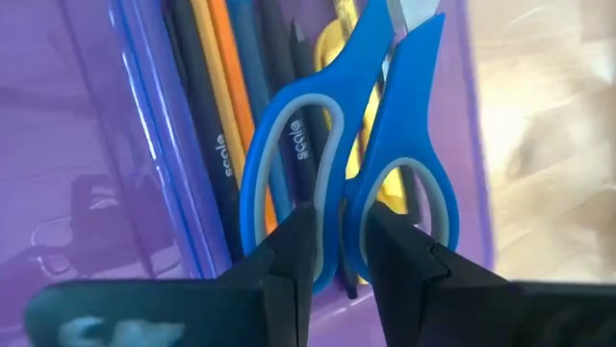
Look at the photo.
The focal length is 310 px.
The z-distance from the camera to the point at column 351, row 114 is 9 cm.
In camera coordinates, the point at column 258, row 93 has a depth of 12 cm.
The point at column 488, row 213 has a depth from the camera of 22 cm.
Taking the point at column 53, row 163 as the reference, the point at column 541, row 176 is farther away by 14 cm.
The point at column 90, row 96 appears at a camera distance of 11 cm.
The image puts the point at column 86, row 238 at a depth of 11 cm.
